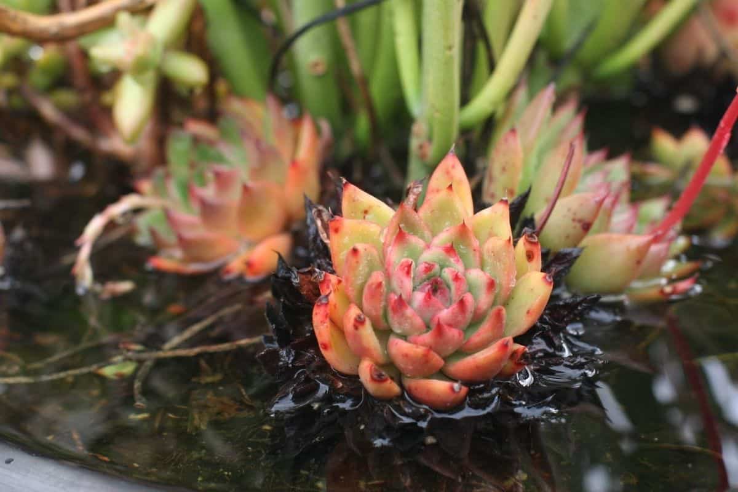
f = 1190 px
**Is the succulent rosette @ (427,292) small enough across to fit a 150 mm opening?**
yes

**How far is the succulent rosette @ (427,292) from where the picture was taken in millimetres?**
The distance between the lens and the succulent rosette @ (427,292) is 343 mm.

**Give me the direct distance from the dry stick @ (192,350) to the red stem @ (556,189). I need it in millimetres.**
Measured in 3D, the distance from the dry stick @ (192,350) to the red stem @ (556,189) is 137 mm.

